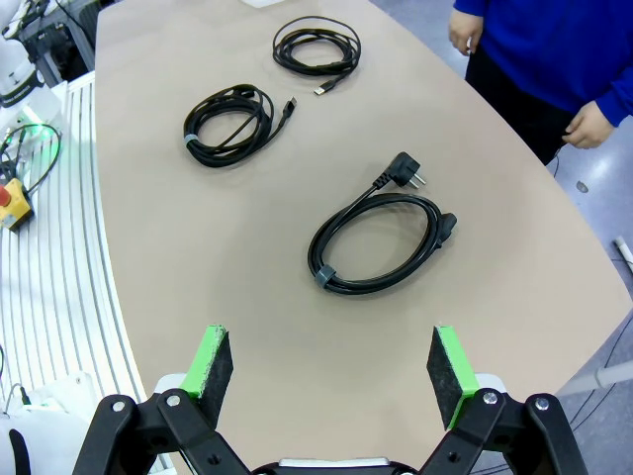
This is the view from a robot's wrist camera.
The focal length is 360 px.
Query: Please give distance of point column 577, row 416 from point column 267, row 33. I need it in cm.
Result: 161
Query: Which has the larger depth value, the tan table near column 198, row 258 or point column 244, row 53?
Result: point column 244, row 53
Query: What depth would a depth sensor at the camera report for point column 258, row 323, in cm?
Result: 35
Query: What is the Euclidean distance between point column 258, row 323 and the tan table near column 198, row 258, in cm?
Result: 10
Query: Taking point column 48, row 393 as the closer one, how much farther is point column 577, row 416, in cm?
Result: 61
Query: Give me the difference in range between point column 80, row 19 and point column 267, row 33, the first being farther. I need it in cm.
Result: 71
Query: Say the depth of point column 602, row 235. I need it in cm.
Result: 141
